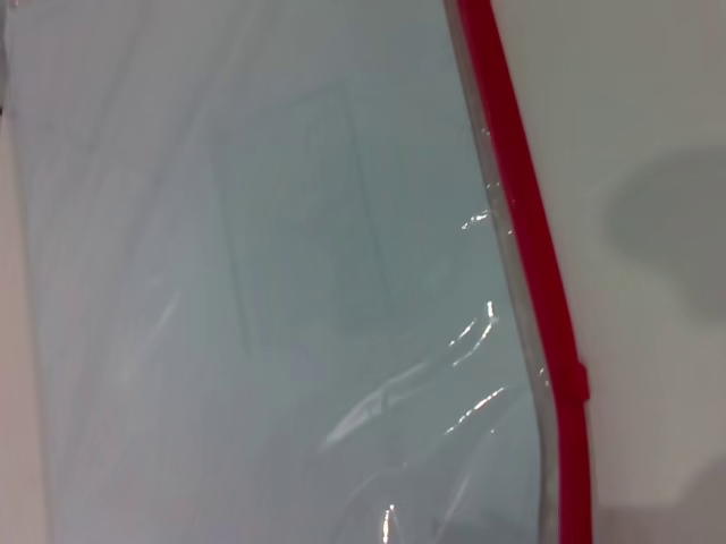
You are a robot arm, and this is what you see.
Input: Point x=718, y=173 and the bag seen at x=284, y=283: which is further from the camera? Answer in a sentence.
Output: Out of point x=718, y=173 and the bag seen at x=284, y=283, the one further from the camera is the bag seen at x=284, y=283.
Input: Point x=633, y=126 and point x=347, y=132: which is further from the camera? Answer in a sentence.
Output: Out of point x=633, y=126 and point x=347, y=132, the one further from the camera is point x=347, y=132.
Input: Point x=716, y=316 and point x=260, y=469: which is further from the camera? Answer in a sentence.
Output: Out of point x=716, y=316 and point x=260, y=469, the one further from the camera is point x=260, y=469.
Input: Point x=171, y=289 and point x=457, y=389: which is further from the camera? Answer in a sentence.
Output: Out of point x=171, y=289 and point x=457, y=389, the one further from the camera is point x=171, y=289.
